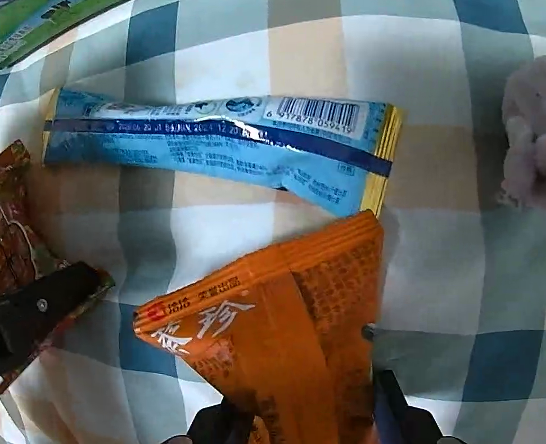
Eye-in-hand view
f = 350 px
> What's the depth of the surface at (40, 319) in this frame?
The surface at (40, 319) sits about 11.8 centimetres away.
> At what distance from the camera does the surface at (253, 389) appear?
Somewhere near 9.5 centimetres.
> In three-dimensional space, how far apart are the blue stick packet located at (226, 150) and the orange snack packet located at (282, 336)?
That's roughly 7.1 centimetres.
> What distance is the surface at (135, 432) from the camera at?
That's 15.2 centimetres.
